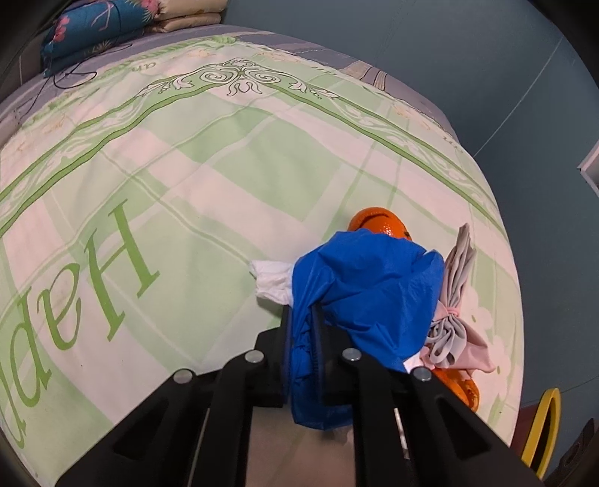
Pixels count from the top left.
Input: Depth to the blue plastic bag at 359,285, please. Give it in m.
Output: I'd estimate 0.111 meters.
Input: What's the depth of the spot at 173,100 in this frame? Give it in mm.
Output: 223 millimeters from the camera.
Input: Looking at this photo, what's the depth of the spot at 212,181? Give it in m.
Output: Maybe 0.177 meters.
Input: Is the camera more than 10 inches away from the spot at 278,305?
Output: Nope.
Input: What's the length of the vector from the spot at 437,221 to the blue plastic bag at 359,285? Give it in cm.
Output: roughly 19.2 centimeters
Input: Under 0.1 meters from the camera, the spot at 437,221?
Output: Nope.
